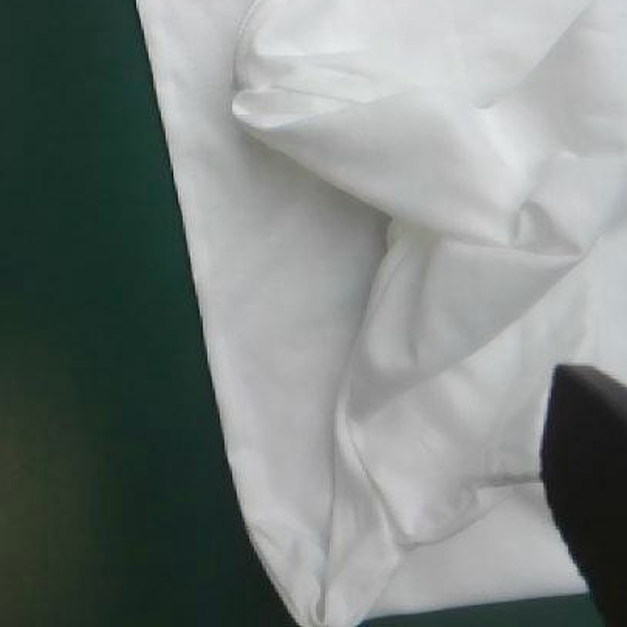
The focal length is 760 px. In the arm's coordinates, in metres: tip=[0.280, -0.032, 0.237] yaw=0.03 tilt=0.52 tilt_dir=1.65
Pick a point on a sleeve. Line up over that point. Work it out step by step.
Sleeve: at (459, 147)
Going straight down, the gripper lands at: (285, 373)
Error right in the picture ≈ 0.060 m
Error up in the picture ≈ 0.072 m
Picture right, in the arm's axes = (cos(yaw), sin(yaw)) = (cos(0.03), sin(0.03)) = (1.000, 0.030)
Picture up, in the arm's axes = (-sin(yaw), cos(yaw)) = (-0.030, 1.000)
Move = error right · picture right + error up · picture up = 0.060 · (1.000, 0.030) + 0.072 · (-0.030, 1.000) = (0.058, 0.074) m
Target = tip + move = (0.280, -0.032) + (0.058, 0.074) = (0.338, 0.042) m
Distance to move = √(0.058² + 0.074²) = 0.094 m
Already lined up (within 0.02 m)? 0.094 ≥ 0.02, so no
